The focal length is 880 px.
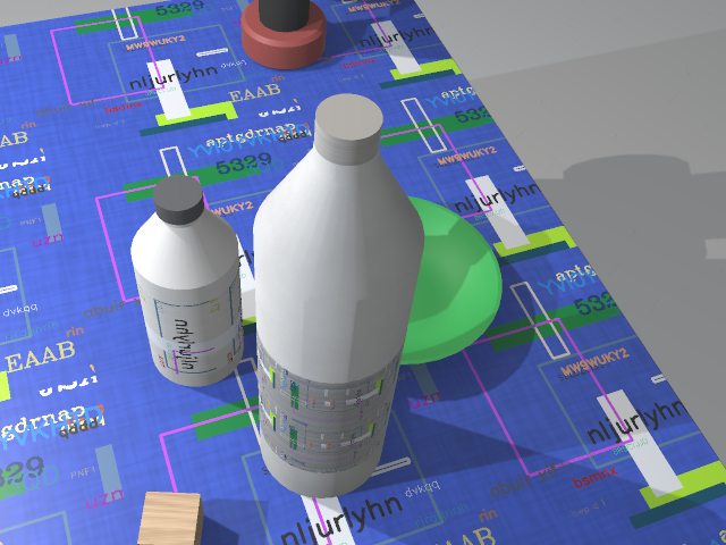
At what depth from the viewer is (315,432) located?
53.2 cm

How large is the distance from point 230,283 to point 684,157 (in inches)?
58.89

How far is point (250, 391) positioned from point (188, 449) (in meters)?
0.062

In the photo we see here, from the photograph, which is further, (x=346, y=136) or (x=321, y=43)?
(x=321, y=43)

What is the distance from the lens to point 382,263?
424mm

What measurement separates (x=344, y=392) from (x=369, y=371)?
2.0 centimetres

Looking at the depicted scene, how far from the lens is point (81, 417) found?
0.632 meters

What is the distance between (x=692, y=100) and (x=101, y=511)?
1733 mm

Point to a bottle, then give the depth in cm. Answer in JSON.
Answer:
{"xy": [190, 285], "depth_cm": 55.9}

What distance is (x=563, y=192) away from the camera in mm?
1758

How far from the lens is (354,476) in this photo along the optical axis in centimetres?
59.4

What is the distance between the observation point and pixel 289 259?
42.3 cm

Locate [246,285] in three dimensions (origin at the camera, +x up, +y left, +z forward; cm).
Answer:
(-1.1, 9.4, 71.4)

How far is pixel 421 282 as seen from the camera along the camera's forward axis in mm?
725

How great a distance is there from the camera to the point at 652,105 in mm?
1943

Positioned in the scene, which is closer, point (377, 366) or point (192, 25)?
point (377, 366)

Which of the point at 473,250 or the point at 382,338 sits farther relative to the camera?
the point at 473,250

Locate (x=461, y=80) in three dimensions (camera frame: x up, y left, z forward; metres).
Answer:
(0.194, -0.099, 0.891)
